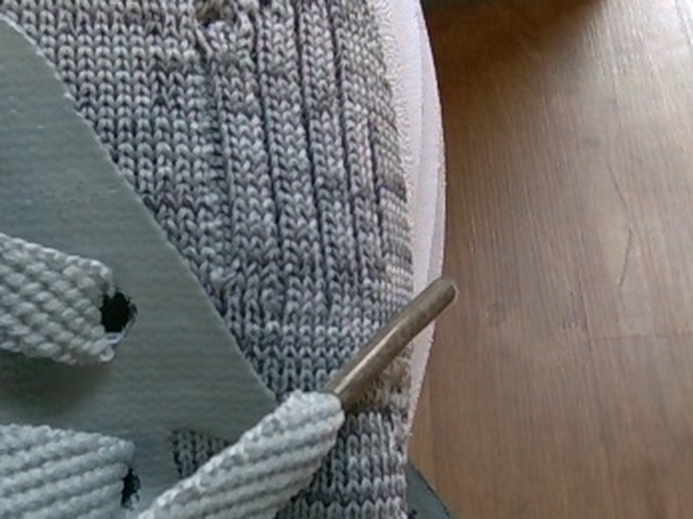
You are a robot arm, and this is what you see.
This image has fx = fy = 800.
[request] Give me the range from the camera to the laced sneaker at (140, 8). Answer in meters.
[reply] 0.089 m
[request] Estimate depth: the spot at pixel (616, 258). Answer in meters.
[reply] 0.568 m
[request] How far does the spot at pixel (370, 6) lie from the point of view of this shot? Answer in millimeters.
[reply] 96 mm
